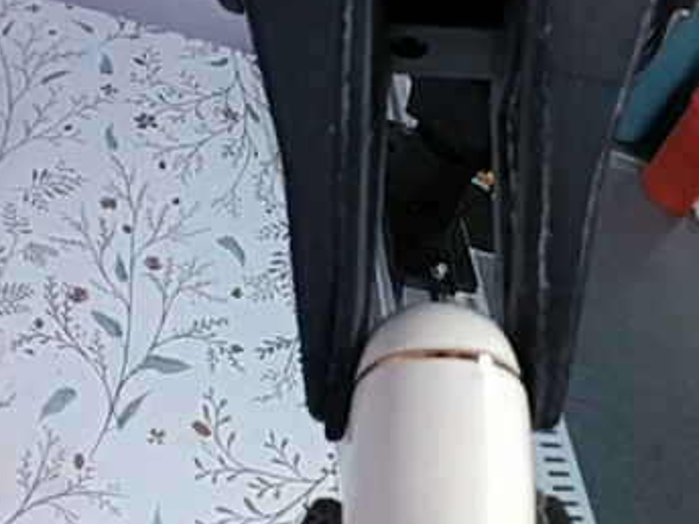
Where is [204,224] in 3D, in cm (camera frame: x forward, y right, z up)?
(47.1, -10.0, 2.5)

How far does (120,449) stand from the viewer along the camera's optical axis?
1.120ft

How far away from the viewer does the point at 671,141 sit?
72.6cm

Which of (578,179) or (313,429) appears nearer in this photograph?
(578,179)

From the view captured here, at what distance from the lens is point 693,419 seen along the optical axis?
515mm

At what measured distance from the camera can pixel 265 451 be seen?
1.226 ft

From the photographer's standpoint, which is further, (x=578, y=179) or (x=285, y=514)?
(x=285, y=514)

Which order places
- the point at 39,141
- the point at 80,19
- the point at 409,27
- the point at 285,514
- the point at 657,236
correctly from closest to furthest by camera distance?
1. the point at 409,27
2. the point at 285,514
3. the point at 39,141
4. the point at 80,19
5. the point at 657,236

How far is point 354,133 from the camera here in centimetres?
8.3

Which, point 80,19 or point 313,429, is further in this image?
point 80,19

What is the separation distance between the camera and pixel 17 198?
16.55 inches

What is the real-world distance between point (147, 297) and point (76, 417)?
0.311 feet

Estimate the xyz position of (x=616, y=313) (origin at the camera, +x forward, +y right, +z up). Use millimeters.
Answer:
(575, 232, -49)

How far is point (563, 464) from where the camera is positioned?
0.44m

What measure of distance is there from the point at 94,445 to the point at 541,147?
31.9cm

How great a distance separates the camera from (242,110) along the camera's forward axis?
575 millimetres

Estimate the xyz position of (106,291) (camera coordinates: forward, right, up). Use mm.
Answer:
(404, -147, -20)

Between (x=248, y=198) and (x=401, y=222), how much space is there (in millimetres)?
119

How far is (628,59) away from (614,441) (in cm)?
44.7

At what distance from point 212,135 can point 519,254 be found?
1.591 feet

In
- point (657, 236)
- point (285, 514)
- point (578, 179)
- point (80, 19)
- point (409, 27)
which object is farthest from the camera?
point (657, 236)

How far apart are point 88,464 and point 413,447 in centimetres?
30.5

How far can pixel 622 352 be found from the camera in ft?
1.78
